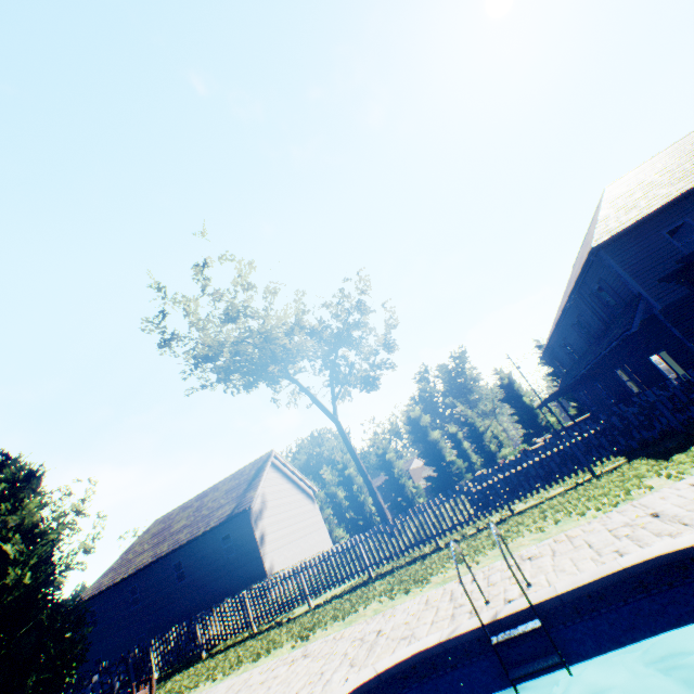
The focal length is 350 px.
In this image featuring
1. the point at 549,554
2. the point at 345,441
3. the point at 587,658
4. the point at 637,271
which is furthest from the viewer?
the point at 345,441

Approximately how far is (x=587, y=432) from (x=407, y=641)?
28.6 ft

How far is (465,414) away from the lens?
132 ft

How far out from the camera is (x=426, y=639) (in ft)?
16.3

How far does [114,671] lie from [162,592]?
1524 centimetres

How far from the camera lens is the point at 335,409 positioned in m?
25.7

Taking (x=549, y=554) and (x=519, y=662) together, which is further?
(x=549, y=554)

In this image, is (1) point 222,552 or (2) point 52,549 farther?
(1) point 222,552

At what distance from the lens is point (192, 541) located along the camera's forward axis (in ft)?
88.5

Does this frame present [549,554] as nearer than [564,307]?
Yes

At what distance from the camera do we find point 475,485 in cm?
1158

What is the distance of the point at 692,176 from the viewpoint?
1453cm

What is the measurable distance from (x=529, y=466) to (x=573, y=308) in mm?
13393

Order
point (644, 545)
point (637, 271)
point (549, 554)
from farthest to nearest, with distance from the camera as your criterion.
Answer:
point (637, 271) > point (549, 554) > point (644, 545)

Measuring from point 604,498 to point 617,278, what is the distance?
1102cm

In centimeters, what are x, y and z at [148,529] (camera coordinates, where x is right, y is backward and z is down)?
(-1977, -3447, 1815)

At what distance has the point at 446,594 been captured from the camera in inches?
256

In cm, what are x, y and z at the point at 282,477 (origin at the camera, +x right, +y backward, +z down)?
(-595, -3198, 1204)

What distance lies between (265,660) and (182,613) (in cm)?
2344

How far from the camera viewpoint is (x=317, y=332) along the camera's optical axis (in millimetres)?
27828

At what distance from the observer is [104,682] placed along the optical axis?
44.9 feet

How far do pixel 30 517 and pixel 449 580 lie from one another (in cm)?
1998

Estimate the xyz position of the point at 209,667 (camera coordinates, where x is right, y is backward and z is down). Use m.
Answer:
(-4.34, -10.98, 10.14)
